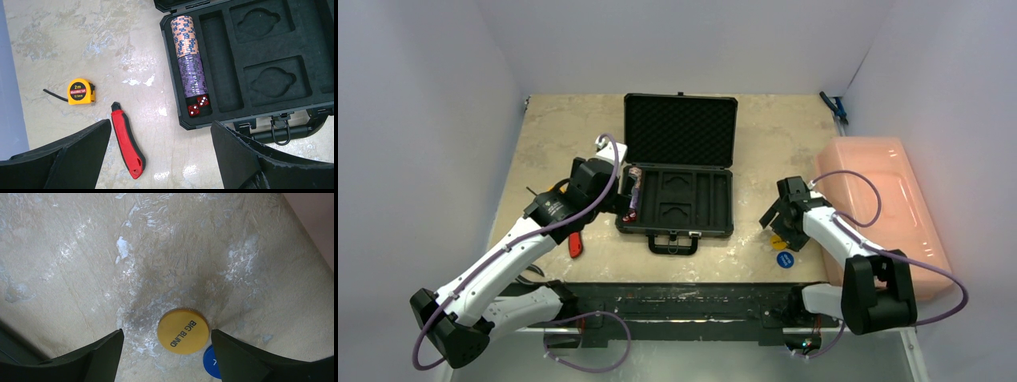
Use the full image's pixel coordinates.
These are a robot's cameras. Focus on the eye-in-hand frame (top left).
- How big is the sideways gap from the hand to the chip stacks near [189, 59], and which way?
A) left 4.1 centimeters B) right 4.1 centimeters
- B)
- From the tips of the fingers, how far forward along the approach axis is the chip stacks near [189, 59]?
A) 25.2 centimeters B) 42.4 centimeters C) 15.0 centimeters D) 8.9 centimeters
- C)
